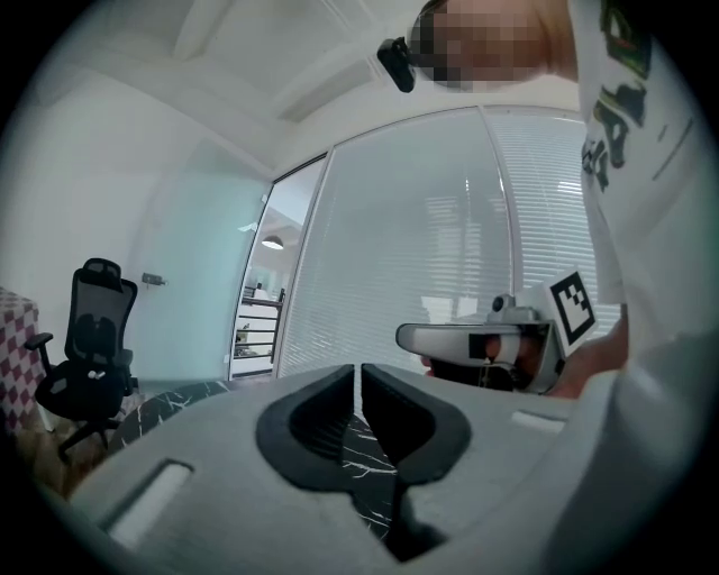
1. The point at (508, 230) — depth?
19.8 inches
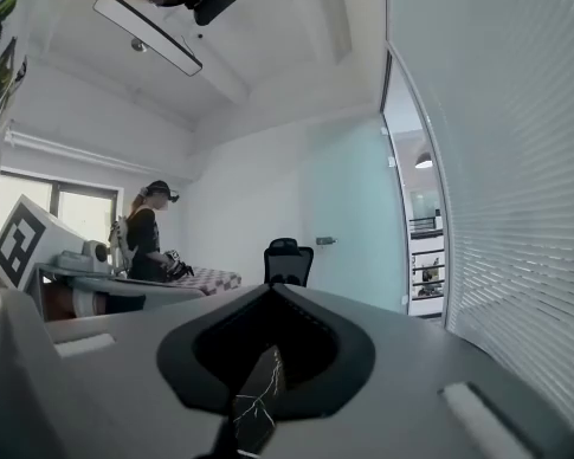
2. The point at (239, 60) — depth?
67.8 inches
